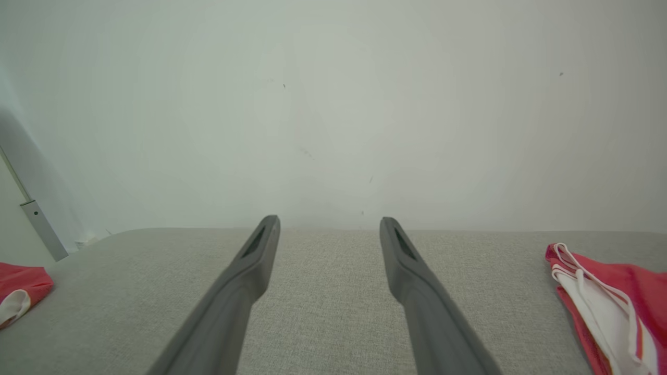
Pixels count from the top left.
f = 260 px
1. How far from the camera would you say point (339, 335) is? (in millimeters) Roughly is fine. Digits only.
224
2. whats closer to the camera point (515, 278) or point (135, 290)
point (515, 278)
3. Give me the depth of point (275, 153). (in millimeters) Roughly is fine. Digits only.
609
4. Is point (207, 249) more in the foreground than point (501, 277)?
No.
5. From where this photo was taken, how far away is point (310, 201)? (in millimeters) Roughly is fine. Digits only.
640
6. Next, the distance between point (515, 278) and point (339, 335). (in millimeters) Roughly is fine. Digits only.
191
